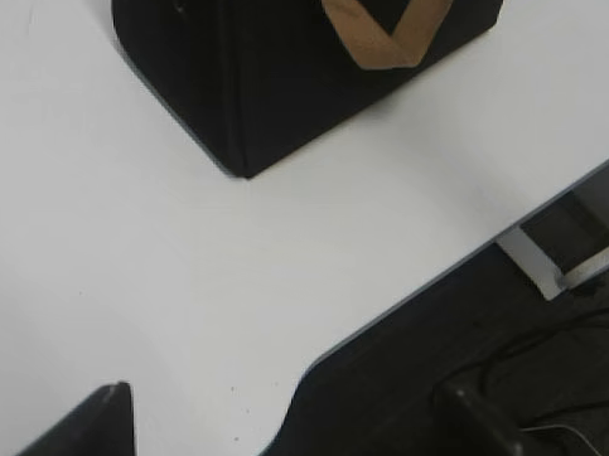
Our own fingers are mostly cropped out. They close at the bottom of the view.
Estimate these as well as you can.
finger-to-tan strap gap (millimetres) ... 295
